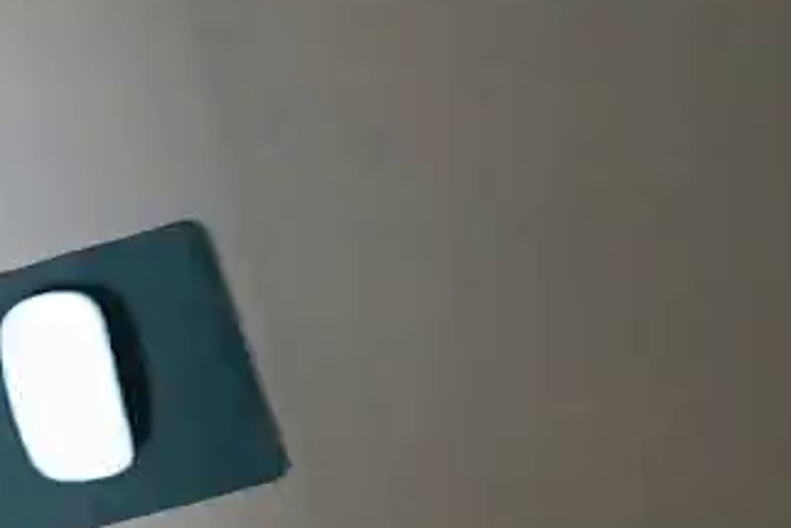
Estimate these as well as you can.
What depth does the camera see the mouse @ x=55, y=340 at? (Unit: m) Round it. Approximately 0.52 m.
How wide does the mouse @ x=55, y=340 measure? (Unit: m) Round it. Approximately 0.06 m.
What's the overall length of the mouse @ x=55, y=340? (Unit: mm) Approximately 110 mm.
